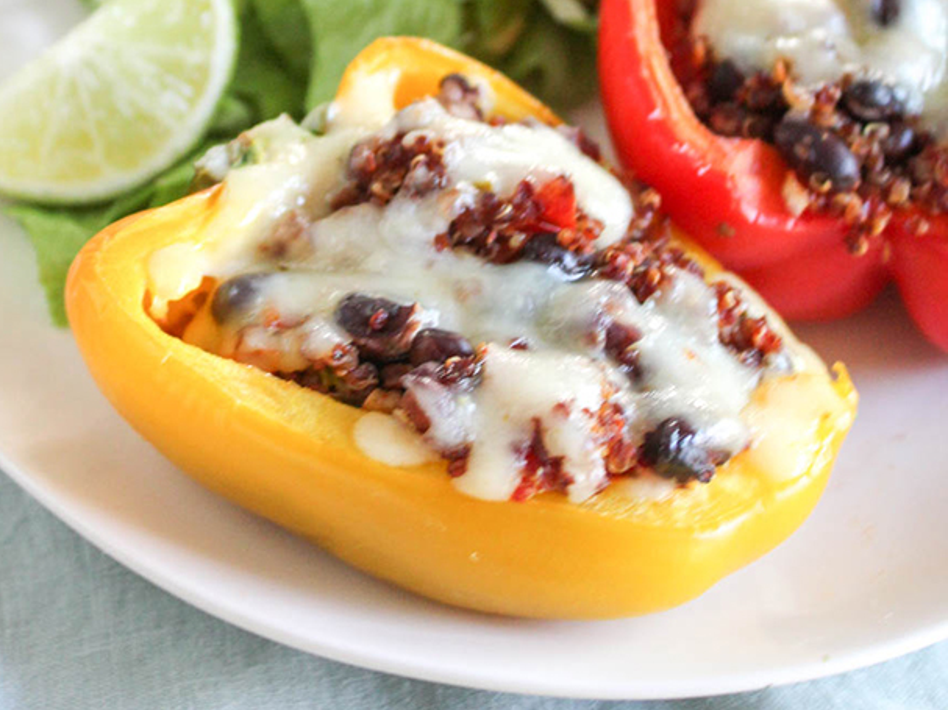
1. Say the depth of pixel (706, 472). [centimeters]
~27.2 cm
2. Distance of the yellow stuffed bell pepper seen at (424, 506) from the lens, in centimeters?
~27.1 cm
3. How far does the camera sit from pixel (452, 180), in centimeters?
~29.3 cm
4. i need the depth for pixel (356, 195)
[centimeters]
~29.8 cm
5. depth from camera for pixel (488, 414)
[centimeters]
~27.0 cm
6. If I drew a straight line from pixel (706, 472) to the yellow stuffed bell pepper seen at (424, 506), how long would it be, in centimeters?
~3.8 cm
